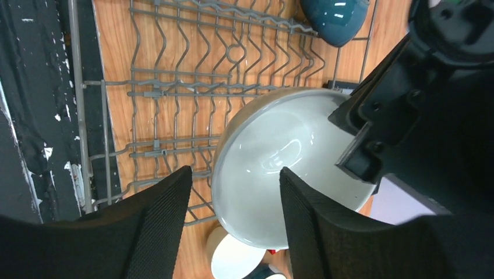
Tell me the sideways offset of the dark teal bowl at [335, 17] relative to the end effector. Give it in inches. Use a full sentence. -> For the fingers to line up with the dark teal bowl at [335, 17], the hand should shift 5.6 inches to the right.
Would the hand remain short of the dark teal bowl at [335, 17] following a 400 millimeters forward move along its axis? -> no
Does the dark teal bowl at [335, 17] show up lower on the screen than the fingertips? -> No.
